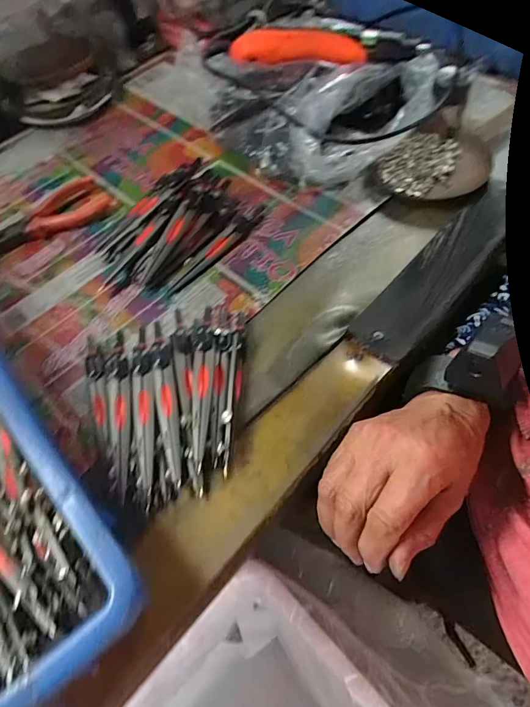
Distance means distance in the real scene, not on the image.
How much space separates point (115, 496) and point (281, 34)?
0.519 meters

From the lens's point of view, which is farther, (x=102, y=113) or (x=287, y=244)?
(x=102, y=113)

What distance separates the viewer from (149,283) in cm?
39.7

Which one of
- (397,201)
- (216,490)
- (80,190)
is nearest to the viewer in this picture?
(216,490)

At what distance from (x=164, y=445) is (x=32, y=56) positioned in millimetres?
576

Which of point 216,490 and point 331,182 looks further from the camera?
point 331,182

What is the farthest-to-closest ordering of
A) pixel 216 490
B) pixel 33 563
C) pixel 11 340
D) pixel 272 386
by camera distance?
pixel 11 340, pixel 272 386, pixel 216 490, pixel 33 563

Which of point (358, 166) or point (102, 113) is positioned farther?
point (102, 113)

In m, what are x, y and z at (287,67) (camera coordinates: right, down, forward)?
(0.025, -0.317, 0.487)

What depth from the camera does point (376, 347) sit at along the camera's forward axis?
1.104 ft

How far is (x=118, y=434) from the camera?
12.04 inches

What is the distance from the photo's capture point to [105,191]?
0.479 metres

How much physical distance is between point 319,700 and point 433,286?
459 millimetres

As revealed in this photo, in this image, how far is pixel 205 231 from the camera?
16.41 inches

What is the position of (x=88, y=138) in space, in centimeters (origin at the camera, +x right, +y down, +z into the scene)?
(-22.0, -26.8, 54.8)

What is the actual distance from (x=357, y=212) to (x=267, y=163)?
0.371 feet

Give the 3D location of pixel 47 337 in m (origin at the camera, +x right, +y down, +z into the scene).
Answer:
(-0.188, -0.014, 0.381)

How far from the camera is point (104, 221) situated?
0.451 m

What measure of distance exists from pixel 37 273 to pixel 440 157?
0.413 m

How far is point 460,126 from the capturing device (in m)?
0.454

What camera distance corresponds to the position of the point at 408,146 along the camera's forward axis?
44.0 cm

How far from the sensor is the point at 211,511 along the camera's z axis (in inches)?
11.35

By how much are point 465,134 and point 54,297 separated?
43.6 centimetres
